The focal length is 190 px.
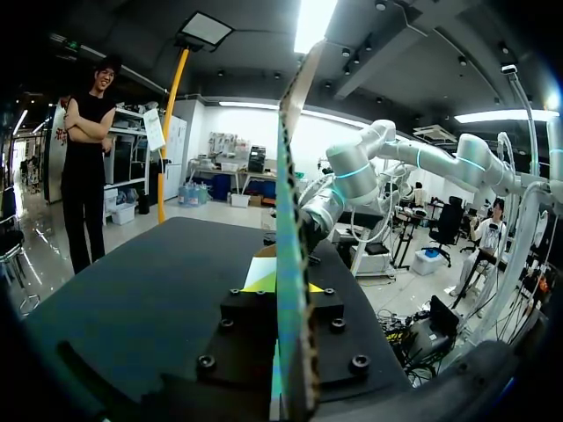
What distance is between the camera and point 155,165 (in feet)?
10.164

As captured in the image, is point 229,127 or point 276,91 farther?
point 229,127

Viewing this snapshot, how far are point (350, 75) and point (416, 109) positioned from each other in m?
2.508

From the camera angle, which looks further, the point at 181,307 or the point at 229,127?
the point at 229,127

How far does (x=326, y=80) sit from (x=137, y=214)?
195.38 inches

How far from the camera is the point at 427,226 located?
456.6 centimetres

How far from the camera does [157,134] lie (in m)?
0.767

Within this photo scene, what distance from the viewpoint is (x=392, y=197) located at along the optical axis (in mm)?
1701

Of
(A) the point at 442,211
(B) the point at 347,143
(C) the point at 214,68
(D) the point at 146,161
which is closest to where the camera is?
(B) the point at 347,143

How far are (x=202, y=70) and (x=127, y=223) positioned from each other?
4001mm

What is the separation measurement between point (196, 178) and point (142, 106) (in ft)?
7.809

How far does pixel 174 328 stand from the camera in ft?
0.700

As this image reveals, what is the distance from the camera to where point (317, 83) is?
3966 mm

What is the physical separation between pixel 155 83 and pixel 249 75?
7.817 feet

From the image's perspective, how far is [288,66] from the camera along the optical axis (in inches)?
128.76

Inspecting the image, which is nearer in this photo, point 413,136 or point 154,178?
point 154,178

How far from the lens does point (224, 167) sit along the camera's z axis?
4.315 meters

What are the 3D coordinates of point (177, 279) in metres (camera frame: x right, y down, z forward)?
(-0.234, 0.161, 0.340)

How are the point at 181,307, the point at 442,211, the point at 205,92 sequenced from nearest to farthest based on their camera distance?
the point at 181,307 < the point at 442,211 < the point at 205,92

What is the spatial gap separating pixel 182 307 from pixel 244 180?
432.0cm

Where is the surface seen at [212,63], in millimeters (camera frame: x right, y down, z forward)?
(-1661, -3361, 3185)

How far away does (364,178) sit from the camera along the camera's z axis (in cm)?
43.9

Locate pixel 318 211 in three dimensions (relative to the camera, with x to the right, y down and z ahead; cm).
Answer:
(8.5, 1.2, 43.7)
